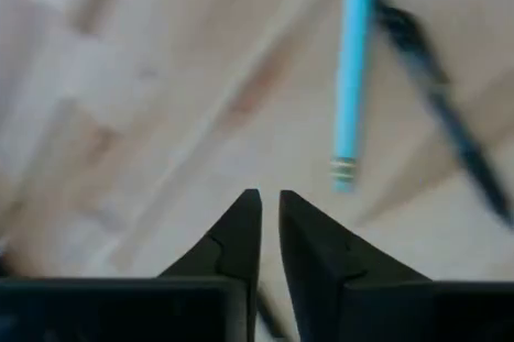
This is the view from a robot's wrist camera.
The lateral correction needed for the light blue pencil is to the right.
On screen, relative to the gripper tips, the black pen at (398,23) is higher.
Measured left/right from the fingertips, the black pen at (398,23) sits 6.4 cm to the right.
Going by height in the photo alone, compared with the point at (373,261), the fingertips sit higher.
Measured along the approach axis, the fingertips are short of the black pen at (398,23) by 8.1 cm.
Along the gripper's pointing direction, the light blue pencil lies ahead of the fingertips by 8.8 cm.
